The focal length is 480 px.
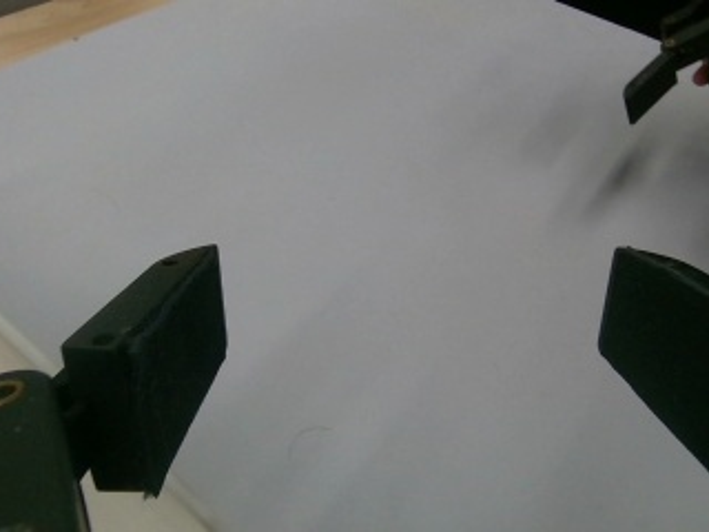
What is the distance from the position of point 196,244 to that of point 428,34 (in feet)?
1.004

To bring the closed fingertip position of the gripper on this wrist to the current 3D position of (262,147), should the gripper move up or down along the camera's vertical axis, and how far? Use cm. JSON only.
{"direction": "up", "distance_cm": 8.0}

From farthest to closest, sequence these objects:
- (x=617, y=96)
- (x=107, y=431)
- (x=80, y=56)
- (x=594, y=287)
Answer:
(x=617, y=96), (x=80, y=56), (x=594, y=287), (x=107, y=431)

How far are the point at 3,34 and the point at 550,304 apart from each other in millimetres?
471

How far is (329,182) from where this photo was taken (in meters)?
0.304

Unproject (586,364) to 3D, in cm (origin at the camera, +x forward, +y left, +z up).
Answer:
(24.3, -11.9, -5.1)

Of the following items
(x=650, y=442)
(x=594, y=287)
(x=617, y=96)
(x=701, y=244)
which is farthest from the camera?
(x=617, y=96)

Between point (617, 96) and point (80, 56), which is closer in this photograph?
point (80, 56)

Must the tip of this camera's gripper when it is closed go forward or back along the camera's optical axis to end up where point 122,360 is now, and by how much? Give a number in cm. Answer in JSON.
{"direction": "back", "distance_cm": 4.7}

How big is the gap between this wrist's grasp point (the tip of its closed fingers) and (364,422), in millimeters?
123

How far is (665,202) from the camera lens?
326mm

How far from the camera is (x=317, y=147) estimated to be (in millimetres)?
324

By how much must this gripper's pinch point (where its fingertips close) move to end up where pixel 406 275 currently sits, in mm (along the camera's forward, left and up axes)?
(155, -17, -3)

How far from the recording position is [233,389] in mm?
217

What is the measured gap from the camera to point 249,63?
0.375 m

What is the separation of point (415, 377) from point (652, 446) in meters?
0.115

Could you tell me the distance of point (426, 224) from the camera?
11.46 inches

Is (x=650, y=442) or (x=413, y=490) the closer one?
(x=413, y=490)

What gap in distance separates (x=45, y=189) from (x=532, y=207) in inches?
11.60

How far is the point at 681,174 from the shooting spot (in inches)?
13.69

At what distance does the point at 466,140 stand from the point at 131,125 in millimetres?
229

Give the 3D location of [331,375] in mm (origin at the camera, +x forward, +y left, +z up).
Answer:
(225, 11, -51)

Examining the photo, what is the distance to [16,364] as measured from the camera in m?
0.213

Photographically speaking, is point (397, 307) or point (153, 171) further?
point (153, 171)

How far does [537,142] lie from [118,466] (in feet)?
1.155

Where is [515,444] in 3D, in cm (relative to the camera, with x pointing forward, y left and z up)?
(21.5, -7.3, -8.0)

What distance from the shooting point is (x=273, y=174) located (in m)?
0.303
